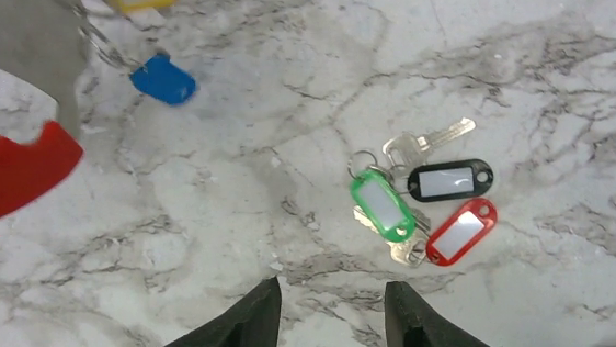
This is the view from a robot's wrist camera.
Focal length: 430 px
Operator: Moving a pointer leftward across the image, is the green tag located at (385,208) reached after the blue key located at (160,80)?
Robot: No.
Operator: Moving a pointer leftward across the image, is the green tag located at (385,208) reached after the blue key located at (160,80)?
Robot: No.
